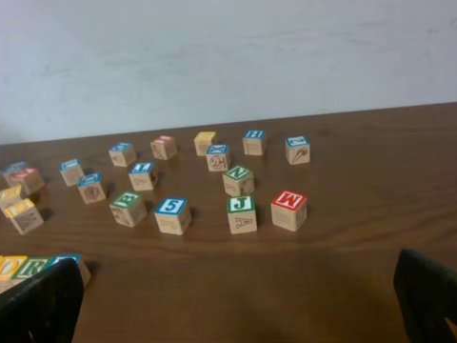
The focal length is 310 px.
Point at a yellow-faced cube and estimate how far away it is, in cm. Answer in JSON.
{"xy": [26, 218], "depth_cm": 39.9}
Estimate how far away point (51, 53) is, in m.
0.580
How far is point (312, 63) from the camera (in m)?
0.558
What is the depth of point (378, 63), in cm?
55.0
